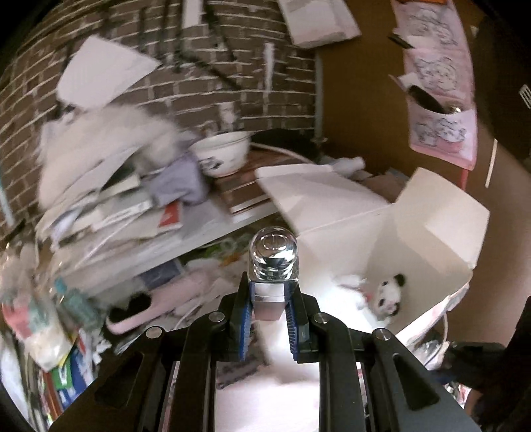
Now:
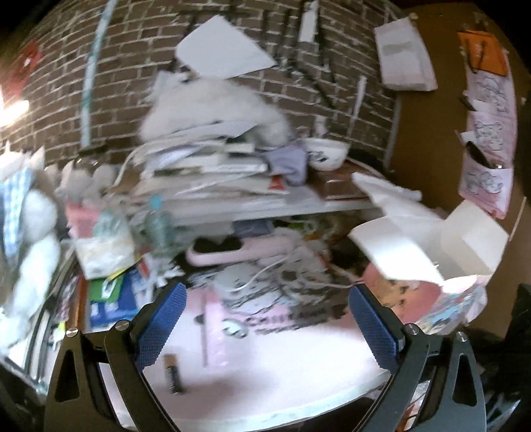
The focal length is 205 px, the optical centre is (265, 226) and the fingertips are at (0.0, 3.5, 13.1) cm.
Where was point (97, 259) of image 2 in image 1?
[43, 353]
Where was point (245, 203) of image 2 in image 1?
[140, 253]
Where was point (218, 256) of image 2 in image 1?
[133, 320]
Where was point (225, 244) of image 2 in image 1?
[134, 306]
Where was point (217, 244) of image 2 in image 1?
[124, 310]
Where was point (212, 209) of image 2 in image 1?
[112, 271]
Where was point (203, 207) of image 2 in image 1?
[104, 271]
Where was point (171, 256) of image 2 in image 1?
[99, 326]
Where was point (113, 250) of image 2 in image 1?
[50, 341]
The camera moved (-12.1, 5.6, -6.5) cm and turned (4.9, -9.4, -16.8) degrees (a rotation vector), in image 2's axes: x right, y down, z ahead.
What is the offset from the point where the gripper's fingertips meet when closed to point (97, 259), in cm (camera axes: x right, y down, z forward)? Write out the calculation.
Match in image 1: (43, 353)
Lens distortion: too large to triangulate
Estimated depth: about 22.6 cm
Right of the camera: about -25.0 cm
Down from the camera: about 4.9 cm
Offset = (right, down, depth) - fingertips = (-25.0, 4.9, 22.6) - (0.0, 3.5, 13.1) = (-25.0, 1.4, 9.5) cm
Would the fingertips close on that exact spot? no
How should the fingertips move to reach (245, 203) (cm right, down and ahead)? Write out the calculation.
Match in image 1: (140, 253)
Lens distortion: too large to triangulate
Estimated depth: about 36.1 cm
Right of the camera = (x - centre x) * depth / focal length = (245 - 265) * 36.1 / 205 = -3.5 cm
Down from the camera = (y - centre y) * depth / focal length = (203 - 226) * 36.1 / 205 = -4.1 cm
Offset = (right, down, depth) - fingertips = (-3.5, -4.1, 36.1) - (0.0, 3.5, 13.1) = (-3.5, -7.6, 23.0) cm
Would the fingertips close on that exact spot? no
